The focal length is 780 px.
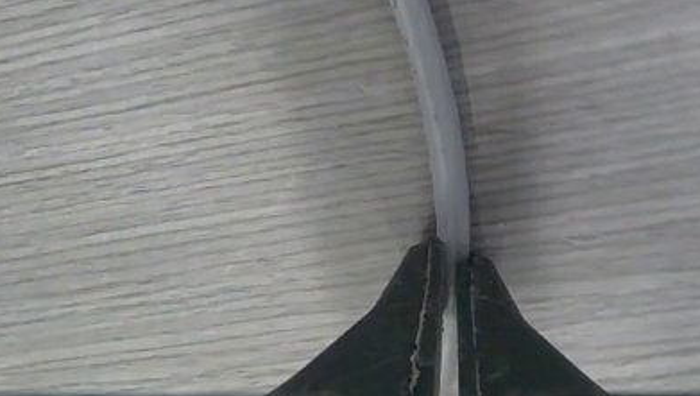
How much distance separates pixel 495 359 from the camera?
91mm

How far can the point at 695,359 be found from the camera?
14.9 cm

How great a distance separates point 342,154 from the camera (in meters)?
0.144

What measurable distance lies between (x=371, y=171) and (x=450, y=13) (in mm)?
33

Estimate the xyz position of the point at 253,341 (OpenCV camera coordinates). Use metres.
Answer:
(-0.020, 0.031, 0.171)

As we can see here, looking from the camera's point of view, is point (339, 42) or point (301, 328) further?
point (301, 328)

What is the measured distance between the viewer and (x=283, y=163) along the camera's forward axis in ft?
0.486

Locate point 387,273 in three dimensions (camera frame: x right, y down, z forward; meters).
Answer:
(0.008, 0.015, 0.155)

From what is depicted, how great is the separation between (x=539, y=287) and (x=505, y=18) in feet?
0.177

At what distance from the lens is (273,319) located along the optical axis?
16.7 cm

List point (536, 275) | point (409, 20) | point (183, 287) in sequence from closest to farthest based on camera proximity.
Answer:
point (409, 20)
point (536, 275)
point (183, 287)

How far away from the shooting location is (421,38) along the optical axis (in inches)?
5.01

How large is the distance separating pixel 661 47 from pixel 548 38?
1.9cm

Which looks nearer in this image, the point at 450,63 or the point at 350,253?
the point at 450,63

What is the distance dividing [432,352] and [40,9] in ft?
0.309

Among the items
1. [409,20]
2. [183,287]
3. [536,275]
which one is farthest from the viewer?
[183,287]

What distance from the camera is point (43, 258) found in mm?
172

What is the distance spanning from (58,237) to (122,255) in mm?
14

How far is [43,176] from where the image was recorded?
16.2 centimetres

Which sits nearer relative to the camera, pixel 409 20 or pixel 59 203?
pixel 409 20

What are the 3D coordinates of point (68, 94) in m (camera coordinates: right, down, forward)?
(-0.051, -0.019, 0.151)

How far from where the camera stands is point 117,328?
7.00 inches
